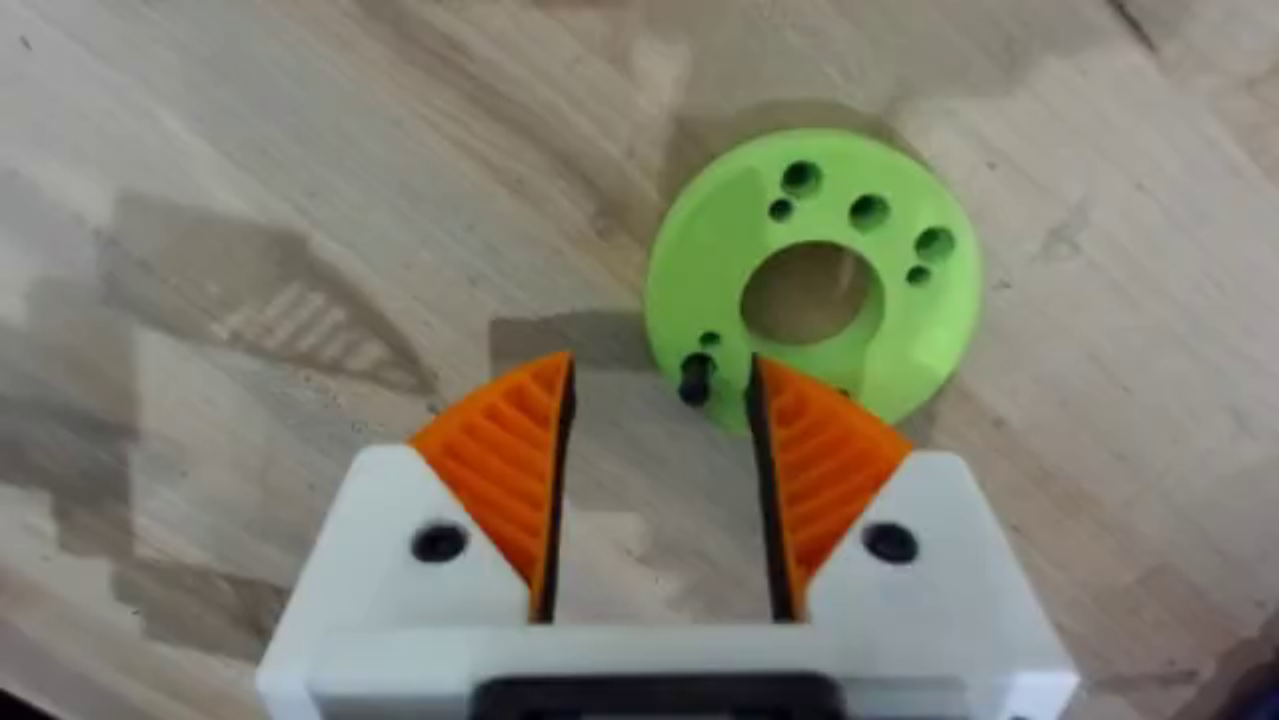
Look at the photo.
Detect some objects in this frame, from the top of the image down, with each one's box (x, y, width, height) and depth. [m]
- green ring with holes: [643, 130, 338, 300]; 0.194 m
- black peg: [679, 352, 36, 56]; 0.195 m

